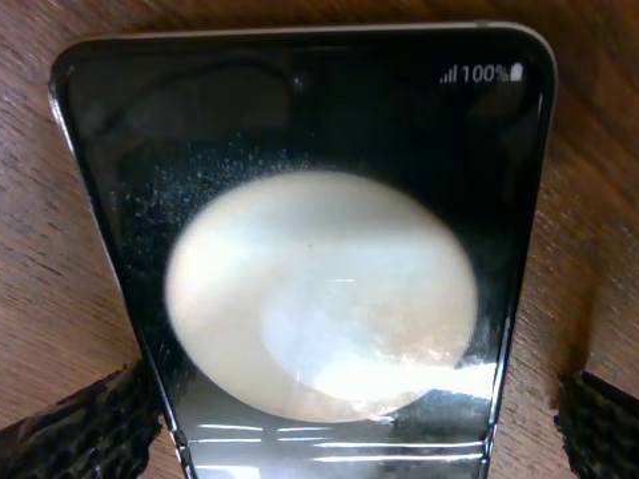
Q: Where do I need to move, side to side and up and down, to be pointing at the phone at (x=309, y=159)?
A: Left: 0.3 in / up: 2.1 in
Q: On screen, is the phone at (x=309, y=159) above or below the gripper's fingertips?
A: Above
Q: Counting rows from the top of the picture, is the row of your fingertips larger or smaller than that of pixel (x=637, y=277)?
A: Larger
